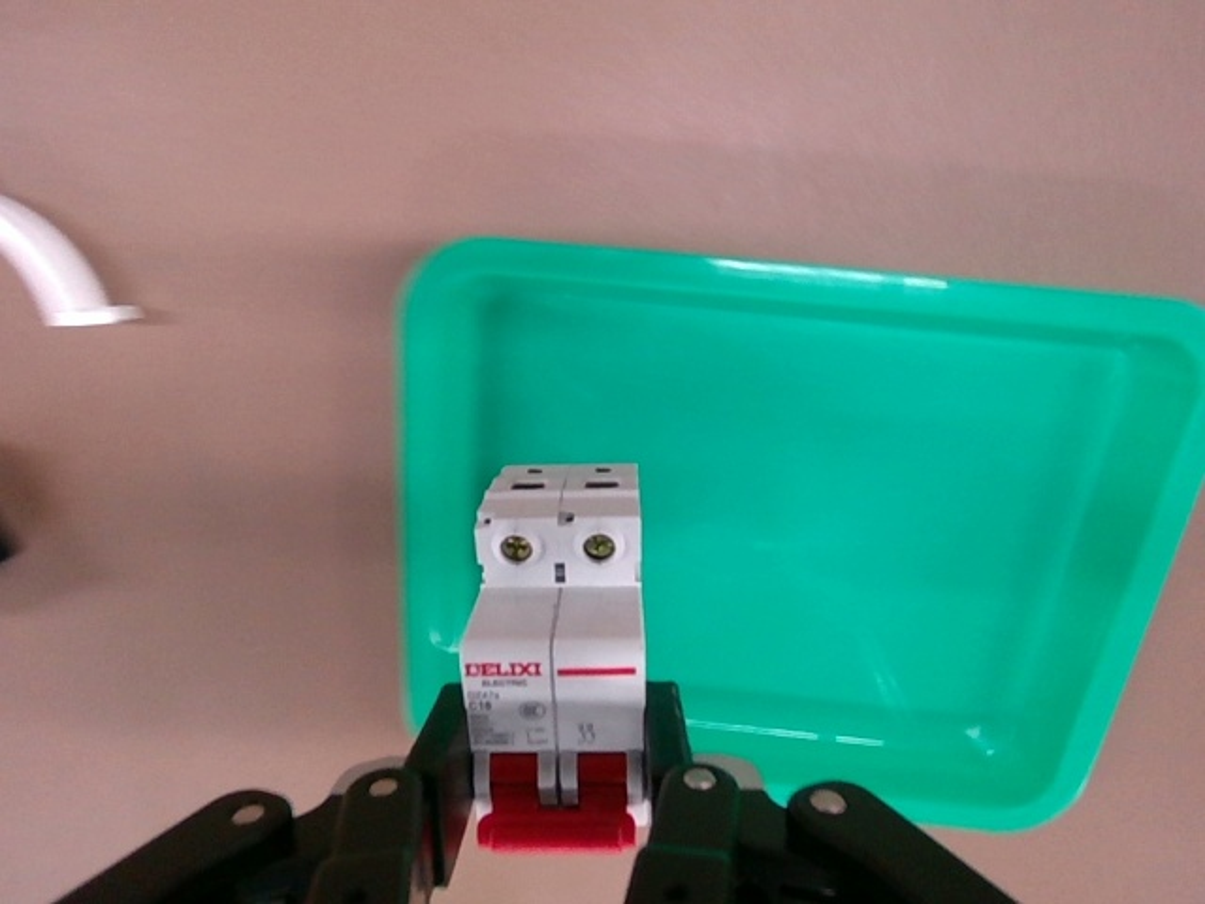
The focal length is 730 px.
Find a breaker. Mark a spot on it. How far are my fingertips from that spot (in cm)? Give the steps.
Where the fingertips would meet: pixel (559, 720), depth ≈ 16.4 cm
Breaker: pixel (554, 677), depth ≈ 13.8 cm
Ahead = object depth − fingertip depth = 13.8 − 16.4 = -2.6 cm
Right of the fingertips ≈ 0.1 cm
Down from the fingertips ≈ -1.8 cm
Total distance = √(ahead² + right² + down²) = √((-2.6)² + 0.1² + (-1.8)²) = 3.2 cm
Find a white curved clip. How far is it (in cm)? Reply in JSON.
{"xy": [68, 292], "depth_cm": 30.6}
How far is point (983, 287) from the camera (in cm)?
26.7
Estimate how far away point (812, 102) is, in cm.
26.5
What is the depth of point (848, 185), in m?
0.274
